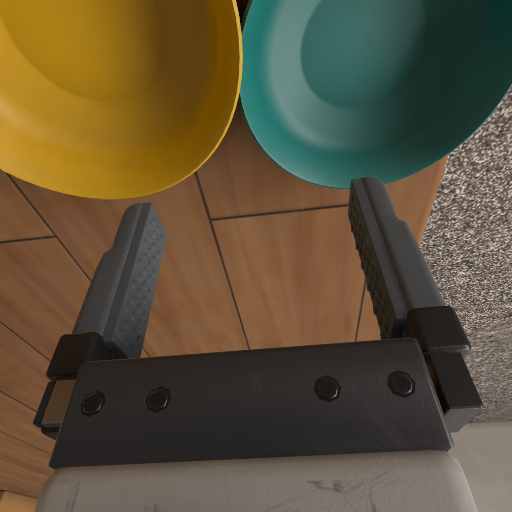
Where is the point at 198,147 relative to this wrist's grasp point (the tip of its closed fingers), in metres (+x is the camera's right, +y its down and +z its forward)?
(-0.032, -0.046, 0.077)

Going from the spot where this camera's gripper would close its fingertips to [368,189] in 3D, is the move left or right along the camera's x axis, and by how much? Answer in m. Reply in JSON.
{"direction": "right", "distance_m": 0.037}

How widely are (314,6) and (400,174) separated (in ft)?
0.345

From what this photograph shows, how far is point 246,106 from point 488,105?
0.129 m

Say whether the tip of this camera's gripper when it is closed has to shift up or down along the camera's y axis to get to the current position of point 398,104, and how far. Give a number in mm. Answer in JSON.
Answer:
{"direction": "up", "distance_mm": 76}

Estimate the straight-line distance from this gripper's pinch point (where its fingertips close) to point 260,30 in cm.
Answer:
10.8

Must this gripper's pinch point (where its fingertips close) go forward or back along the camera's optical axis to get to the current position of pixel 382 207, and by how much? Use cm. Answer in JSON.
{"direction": "back", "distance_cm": 2.2}

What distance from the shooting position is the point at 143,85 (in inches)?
8.34

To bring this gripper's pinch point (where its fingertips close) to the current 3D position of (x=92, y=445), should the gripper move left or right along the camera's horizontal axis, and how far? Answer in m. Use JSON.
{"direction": "left", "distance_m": 0.028}

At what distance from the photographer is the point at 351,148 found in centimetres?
23.3

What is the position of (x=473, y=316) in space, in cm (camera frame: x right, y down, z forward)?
(118.8, 33.0, 193.5)

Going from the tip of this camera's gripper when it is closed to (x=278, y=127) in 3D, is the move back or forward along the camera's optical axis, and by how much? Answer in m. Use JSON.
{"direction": "forward", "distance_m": 0.086}

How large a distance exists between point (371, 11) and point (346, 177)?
8.8 centimetres

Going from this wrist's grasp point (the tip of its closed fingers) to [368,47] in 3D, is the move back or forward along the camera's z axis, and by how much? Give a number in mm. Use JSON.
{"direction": "forward", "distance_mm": 69}

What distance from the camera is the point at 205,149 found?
0.661 ft

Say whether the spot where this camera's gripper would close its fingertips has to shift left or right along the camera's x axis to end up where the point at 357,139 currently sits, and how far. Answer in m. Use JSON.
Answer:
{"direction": "right", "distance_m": 0.068}

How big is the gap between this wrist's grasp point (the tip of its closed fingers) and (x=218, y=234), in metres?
0.189

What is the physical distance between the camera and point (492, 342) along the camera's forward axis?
7.092 ft

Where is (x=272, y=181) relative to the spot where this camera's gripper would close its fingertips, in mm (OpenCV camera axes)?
(14, -40, 145)

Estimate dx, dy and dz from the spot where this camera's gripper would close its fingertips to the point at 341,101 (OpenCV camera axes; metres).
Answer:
(0.055, -0.079, 0.092)
